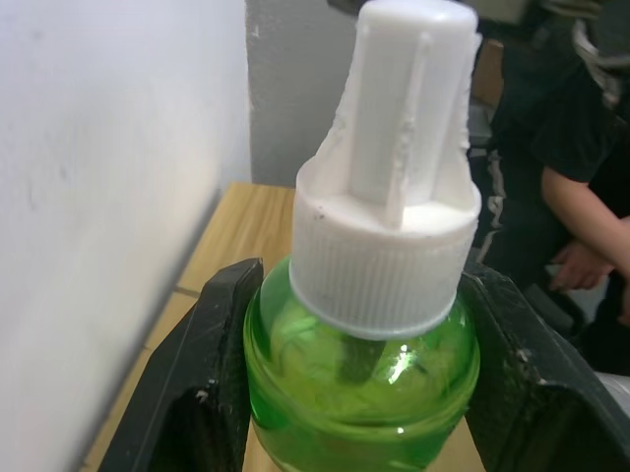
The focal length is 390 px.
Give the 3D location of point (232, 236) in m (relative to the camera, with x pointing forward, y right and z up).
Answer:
(0.470, -0.095, -0.004)

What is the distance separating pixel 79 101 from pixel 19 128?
2.10 inches

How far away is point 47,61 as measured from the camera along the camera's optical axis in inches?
8.70

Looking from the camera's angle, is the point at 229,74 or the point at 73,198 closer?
the point at 73,198

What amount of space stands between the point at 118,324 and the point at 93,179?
128 mm

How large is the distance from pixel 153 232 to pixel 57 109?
16.0 cm

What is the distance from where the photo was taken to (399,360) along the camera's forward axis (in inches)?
2.43

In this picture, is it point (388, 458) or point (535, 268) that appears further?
point (535, 268)

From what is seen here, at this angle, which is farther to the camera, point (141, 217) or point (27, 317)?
point (141, 217)

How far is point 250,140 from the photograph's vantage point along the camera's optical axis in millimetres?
734

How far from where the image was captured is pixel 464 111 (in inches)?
2.18

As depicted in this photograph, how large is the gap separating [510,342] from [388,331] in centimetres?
2.0

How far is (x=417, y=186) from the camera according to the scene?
0.055 metres

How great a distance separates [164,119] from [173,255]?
146mm

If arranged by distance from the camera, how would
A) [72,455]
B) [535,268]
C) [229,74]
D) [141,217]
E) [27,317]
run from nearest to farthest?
[27,317], [72,455], [141,217], [229,74], [535,268]

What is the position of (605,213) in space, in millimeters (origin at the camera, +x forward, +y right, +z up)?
(747, 575, 38)

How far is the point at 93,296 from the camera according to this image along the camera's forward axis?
288 millimetres

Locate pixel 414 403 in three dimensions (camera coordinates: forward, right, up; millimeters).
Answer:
(62, 17, -27)

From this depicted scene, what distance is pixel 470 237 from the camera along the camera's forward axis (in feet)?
0.194

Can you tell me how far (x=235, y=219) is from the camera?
0.495 meters

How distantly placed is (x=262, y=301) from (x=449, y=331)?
33mm

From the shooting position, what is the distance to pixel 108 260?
11.95 inches

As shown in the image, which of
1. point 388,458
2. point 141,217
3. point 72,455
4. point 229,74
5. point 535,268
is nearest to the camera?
point 388,458
